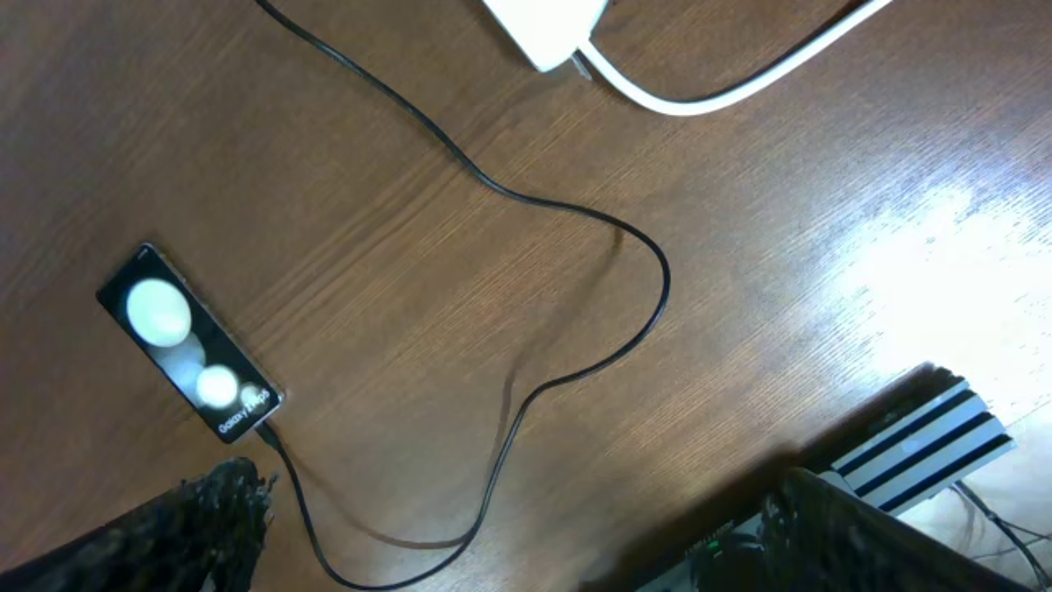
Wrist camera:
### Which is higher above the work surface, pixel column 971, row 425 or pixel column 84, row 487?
pixel column 971, row 425

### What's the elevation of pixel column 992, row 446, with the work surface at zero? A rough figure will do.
2 cm

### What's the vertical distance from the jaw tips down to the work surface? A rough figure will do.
30 cm

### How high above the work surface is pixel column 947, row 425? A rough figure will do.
2 cm

